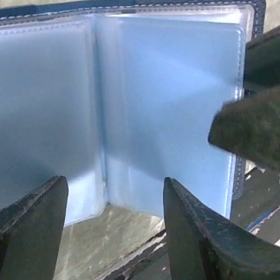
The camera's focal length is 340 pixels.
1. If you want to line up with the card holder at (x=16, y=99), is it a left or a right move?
Left
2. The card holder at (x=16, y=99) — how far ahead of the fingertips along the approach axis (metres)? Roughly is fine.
0.01 m
